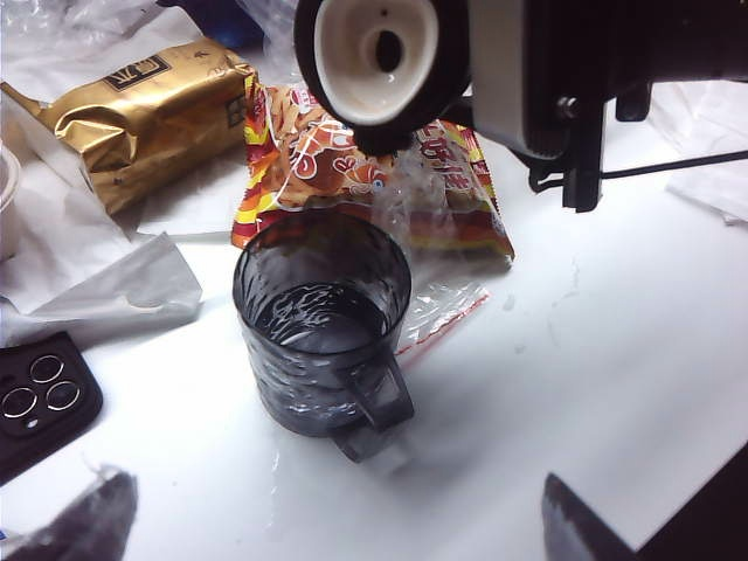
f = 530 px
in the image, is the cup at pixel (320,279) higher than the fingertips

Yes.

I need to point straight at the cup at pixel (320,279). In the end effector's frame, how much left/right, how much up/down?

Shift 26 millimetres left and 55 millimetres down.

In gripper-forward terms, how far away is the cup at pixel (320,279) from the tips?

Something like 180 millimetres.

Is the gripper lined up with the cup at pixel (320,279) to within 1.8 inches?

no

